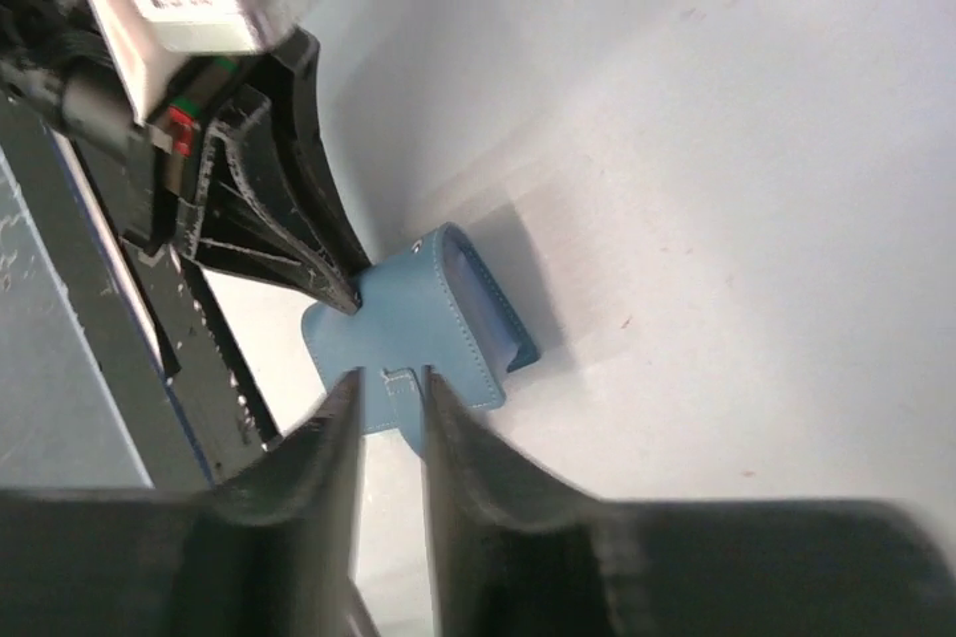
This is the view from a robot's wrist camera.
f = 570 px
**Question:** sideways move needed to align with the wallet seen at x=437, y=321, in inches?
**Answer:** Right by 0.7 inches

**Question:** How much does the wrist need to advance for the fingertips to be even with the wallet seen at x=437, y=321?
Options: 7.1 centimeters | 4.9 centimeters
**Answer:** 7.1 centimeters

